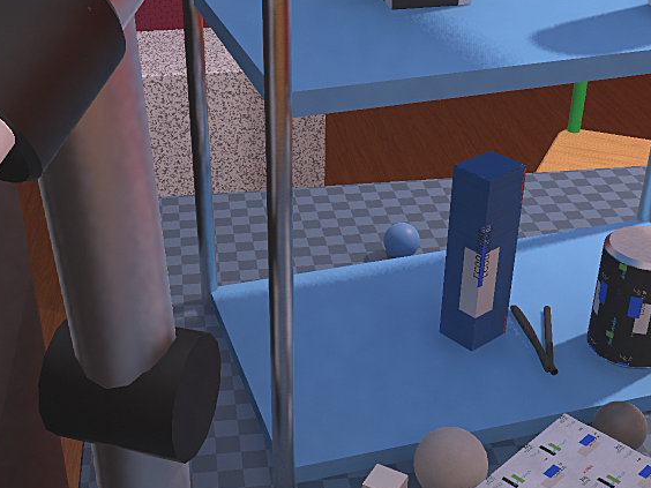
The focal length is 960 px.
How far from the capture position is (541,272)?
1.020 metres

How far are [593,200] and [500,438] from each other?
481 mm

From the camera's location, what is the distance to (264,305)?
0.960 metres

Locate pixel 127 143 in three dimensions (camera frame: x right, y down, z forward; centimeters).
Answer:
(-9.9, -5.0, 47.5)

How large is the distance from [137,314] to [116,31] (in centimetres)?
24.1

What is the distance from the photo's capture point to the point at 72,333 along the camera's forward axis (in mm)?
550

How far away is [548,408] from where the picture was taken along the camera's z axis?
2.714ft

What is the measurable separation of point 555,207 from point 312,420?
51.4 centimetres

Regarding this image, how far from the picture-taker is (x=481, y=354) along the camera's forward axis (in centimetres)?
89.3

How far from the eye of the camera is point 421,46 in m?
0.679

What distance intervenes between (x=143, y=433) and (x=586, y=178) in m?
0.852

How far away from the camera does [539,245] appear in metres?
1.071

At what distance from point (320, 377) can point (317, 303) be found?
12.0 cm

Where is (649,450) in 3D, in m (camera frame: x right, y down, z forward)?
(0.267, 0.171, 0.810)

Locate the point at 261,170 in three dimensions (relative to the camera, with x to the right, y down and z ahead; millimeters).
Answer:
(-145, -167, 2172)

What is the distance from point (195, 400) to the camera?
1.903ft

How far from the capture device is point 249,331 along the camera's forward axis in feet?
3.017
